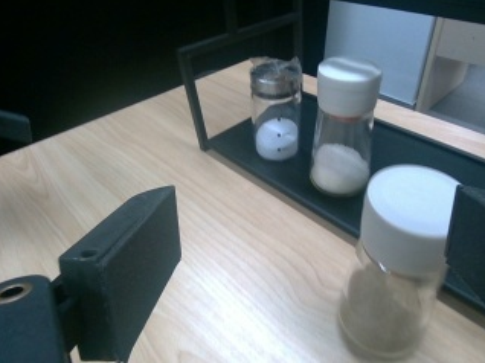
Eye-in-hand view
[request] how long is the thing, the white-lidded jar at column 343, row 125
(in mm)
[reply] 137 mm end to end.
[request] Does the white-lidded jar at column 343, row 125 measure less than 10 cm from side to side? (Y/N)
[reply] Y
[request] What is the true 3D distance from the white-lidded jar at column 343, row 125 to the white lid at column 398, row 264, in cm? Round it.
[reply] approx 16 cm
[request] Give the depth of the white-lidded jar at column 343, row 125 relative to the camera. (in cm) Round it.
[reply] Approximately 31 cm.
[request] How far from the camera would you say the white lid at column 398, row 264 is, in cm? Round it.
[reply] Maybe 18 cm.
